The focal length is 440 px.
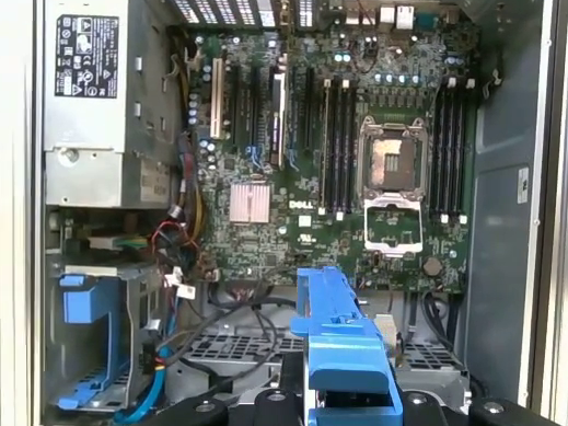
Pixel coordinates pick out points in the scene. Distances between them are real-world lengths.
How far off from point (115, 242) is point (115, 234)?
1.7 centimetres

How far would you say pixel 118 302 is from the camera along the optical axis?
0.411m

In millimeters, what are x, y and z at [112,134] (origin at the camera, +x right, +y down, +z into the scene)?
(-138, -63, 355)

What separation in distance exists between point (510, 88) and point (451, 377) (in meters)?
0.284

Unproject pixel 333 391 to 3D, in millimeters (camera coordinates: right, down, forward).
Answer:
(12, 44, 105)

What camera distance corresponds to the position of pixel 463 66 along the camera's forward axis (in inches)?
19.17

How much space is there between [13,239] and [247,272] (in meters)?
0.234

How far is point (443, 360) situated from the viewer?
442mm

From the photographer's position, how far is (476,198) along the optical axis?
483mm

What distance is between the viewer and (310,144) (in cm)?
49.3

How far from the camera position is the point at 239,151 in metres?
0.500

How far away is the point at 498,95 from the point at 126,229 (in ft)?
1.374

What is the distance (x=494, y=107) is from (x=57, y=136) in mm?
419

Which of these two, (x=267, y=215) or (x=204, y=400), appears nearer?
(x=204, y=400)

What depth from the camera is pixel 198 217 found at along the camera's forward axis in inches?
17.15

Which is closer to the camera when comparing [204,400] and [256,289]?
[204,400]

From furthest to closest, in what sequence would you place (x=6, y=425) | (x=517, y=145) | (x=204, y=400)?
(x=6, y=425)
(x=517, y=145)
(x=204, y=400)

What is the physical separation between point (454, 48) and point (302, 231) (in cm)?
26.7

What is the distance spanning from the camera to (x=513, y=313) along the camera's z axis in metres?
0.365

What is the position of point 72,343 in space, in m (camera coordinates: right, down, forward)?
(-0.197, 0.121, 0.400)

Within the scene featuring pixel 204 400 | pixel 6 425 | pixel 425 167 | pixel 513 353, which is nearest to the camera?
pixel 204 400

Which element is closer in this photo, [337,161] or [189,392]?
[189,392]

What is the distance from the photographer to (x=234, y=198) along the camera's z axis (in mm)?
494
